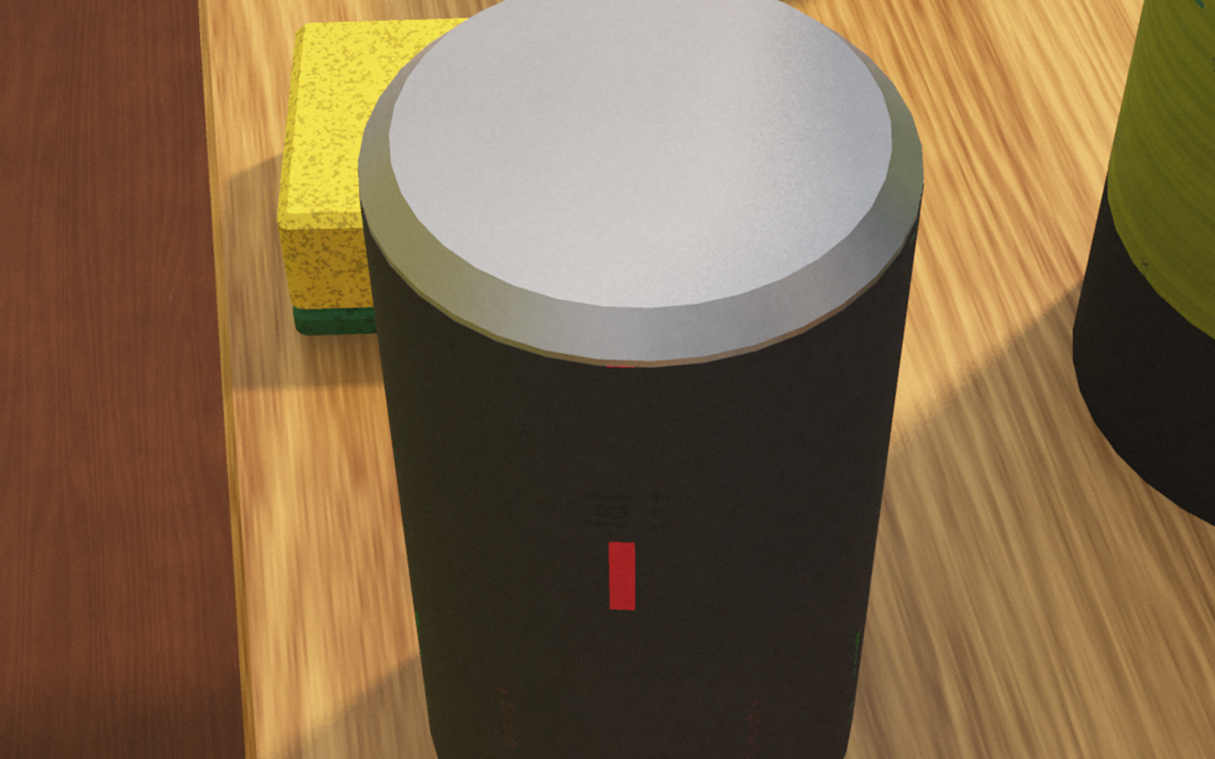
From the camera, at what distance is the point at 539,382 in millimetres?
233

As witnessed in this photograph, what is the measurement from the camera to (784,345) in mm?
231

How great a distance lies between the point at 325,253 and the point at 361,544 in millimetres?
53

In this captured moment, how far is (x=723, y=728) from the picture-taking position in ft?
0.93

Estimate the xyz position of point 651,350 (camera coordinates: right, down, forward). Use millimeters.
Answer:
(5, -3, 228)

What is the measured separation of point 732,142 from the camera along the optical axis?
245 mm

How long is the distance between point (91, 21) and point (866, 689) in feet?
4.78

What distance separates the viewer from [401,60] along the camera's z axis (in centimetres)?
39.9

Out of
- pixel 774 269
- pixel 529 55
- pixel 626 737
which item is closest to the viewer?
pixel 774 269

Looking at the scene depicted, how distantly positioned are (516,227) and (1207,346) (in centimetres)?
14.6

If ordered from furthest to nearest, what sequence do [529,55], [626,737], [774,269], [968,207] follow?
[968,207] → [626,737] → [529,55] → [774,269]

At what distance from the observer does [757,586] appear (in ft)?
0.86

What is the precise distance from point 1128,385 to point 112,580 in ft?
3.42

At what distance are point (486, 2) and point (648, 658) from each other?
0.23 m

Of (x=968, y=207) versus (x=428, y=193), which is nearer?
(x=428, y=193)

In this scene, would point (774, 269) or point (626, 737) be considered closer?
point (774, 269)

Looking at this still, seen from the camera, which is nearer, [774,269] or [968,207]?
[774,269]

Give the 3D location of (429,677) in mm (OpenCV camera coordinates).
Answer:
(-26, 43, 307)

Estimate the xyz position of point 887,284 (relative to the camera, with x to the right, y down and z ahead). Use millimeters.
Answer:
(31, -11, 240)

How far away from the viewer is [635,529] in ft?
0.82

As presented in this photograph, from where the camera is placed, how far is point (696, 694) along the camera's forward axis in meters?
0.28

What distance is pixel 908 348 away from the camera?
389 mm
